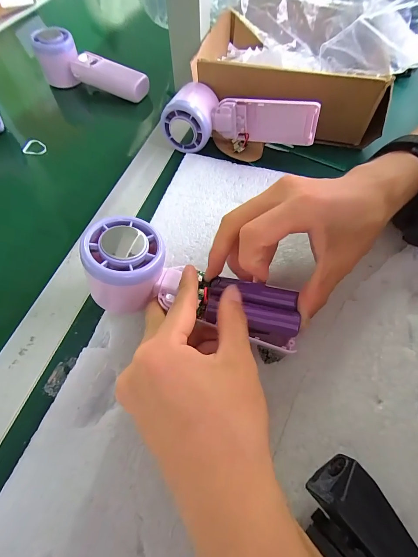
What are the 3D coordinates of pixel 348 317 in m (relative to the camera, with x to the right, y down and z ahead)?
(0.111, 0.031, 0.223)

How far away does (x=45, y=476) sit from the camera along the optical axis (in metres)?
0.172

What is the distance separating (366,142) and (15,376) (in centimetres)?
42.7

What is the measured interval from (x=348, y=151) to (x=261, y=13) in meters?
0.198

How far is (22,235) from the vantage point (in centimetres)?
75.0

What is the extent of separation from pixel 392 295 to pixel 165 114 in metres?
0.292

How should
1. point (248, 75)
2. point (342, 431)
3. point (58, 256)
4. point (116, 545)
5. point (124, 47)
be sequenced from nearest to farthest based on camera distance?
point (116, 545) → point (342, 431) → point (248, 75) → point (58, 256) → point (124, 47)

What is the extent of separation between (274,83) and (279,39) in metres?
0.110

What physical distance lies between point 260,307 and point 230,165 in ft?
0.596

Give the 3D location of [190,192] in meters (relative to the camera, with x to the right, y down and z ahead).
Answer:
(-0.020, -0.089, 0.290)

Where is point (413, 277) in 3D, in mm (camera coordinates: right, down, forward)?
(176, -1, 240)

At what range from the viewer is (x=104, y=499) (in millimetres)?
168

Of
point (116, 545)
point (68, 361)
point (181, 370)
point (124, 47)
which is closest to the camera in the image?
point (181, 370)

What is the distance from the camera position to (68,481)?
6.76 inches

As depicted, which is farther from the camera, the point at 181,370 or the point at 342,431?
the point at 342,431

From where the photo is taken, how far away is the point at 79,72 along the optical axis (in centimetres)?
38.7

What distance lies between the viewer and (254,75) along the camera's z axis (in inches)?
11.52

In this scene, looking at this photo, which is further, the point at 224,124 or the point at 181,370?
the point at 224,124

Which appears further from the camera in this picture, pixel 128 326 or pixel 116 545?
pixel 128 326

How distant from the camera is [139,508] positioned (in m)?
0.166

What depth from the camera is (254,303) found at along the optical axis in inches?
8.04

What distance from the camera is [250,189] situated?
29.1cm

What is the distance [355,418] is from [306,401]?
0.106 feet
